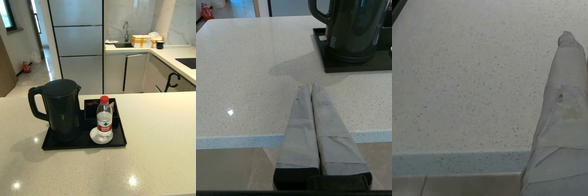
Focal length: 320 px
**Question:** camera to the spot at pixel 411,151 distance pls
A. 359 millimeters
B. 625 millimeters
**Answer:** A. 359 millimeters

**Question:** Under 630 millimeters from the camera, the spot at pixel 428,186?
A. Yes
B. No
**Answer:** B. No

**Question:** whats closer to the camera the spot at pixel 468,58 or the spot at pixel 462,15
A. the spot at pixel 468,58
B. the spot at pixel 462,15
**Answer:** A. the spot at pixel 468,58

